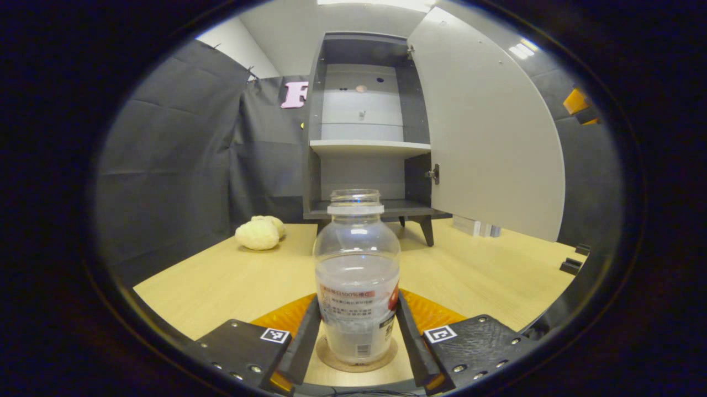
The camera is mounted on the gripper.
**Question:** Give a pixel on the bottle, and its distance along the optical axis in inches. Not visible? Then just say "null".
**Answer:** (357,286), 3.8 inches

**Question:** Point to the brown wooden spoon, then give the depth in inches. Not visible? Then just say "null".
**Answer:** null

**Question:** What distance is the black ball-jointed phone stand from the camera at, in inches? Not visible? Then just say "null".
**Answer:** null

